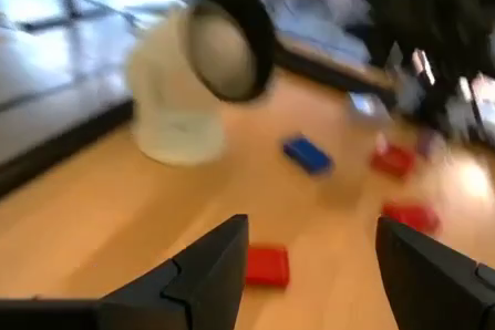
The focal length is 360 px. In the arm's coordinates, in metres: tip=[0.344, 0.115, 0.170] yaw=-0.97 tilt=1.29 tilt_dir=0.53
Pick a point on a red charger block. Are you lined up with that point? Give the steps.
Red charger block: pixel (268, 260)
Spot straight below the gripper: below the picture
Offset right in the picture ≈ 0.020 m
Offset up in the picture ≈ 0.122 m
Picture right, in the arm's axes = (cos(yaw), sin(yaw)) = (cos(-0.97), sin(-0.97)) = (0.565, -0.825)
Picture up, in the arm's axes = (-sin(yaw), cos(yaw)) = (0.825, 0.565)
Move = offset right × picture right + offset up × picture up = 0.020 × (0.565, -0.825) + 0.122 × (0.825, 0.565) = (0.112, 0.052) m
Target = tip + move = (0.344, 0.115) + (0.112, 0.052) = (0.456, 0.167) m
Distance to move = √(0.112² + 0.052²) = 0.123 m
Lined up (within 0.02 m)? 0.123 ≥ 0.02, so no
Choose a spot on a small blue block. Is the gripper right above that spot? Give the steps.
Small blue block: pixel (302, 152)
Spot straight below the gripper: below the picture
Offset right in the picture ≈ 0.058 m
Offset up in the picture ≈ 0.291 m
Picture right, in the arm's axes = (cos(yaw), sin(yaw)) = (cos(-0.97), sin(-0.97)) = (0.565, -0.825)
Picture up, in the arm's axes = (-sin(yaw), cos(yaw)) = (0.825, 0.565)
Move = offset right × picture right + offset up × picture up = 0.058 × (0.565, -0.825) + 0.291 × (0.825, 0.565) = (0.273, 0.117) m
Target = tip + move = (0.344, 0.115) + (0.273, 0.117) = (0.617, 0.232) m
Distance to move = √(0.273² + 0.117²) = 0.297 m
Lined up (within 0.02 m)? 0.297 ≥ 0.02, so no
